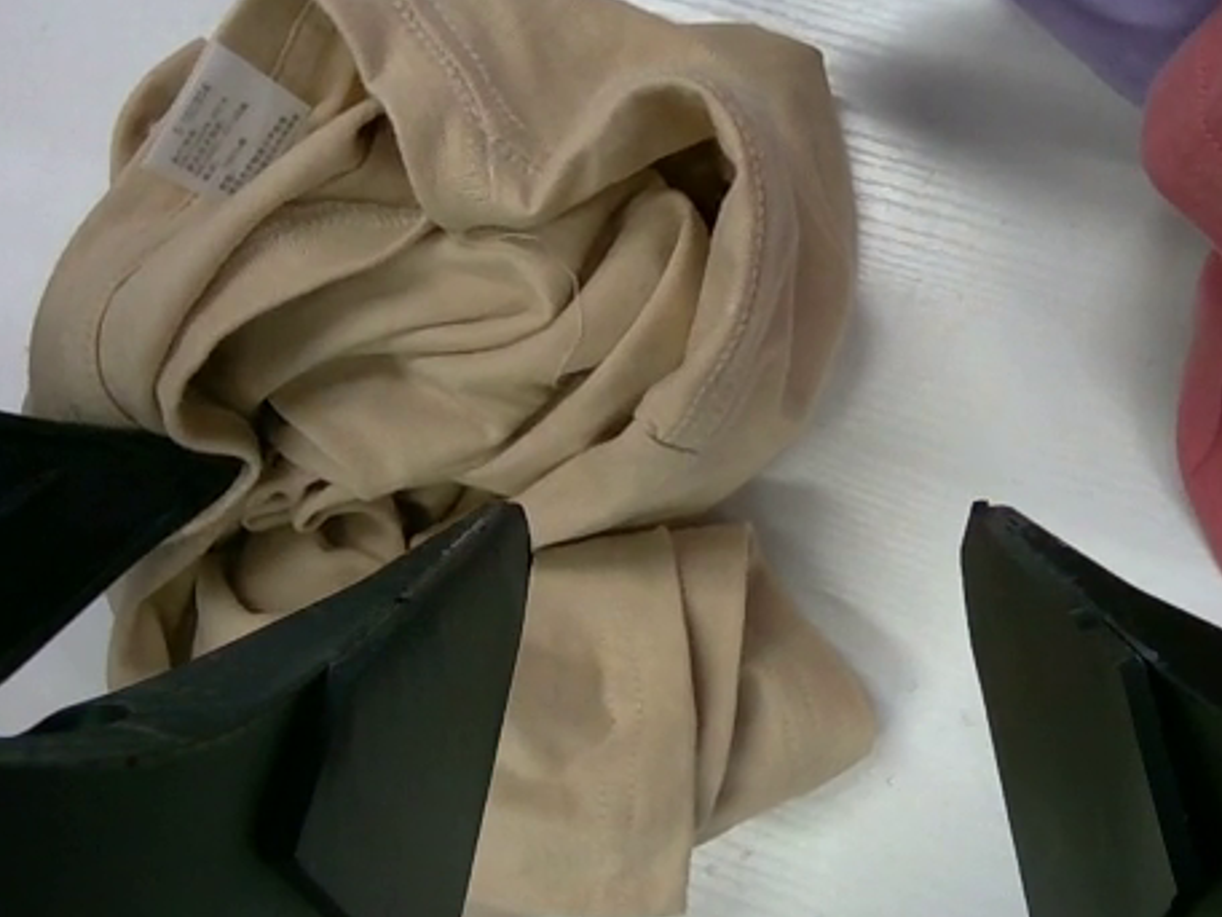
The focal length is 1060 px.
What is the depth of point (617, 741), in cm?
24.3
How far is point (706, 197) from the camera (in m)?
0.23
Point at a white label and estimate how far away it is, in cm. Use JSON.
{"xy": [229, 127], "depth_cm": 22.2}
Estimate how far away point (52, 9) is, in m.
0.35
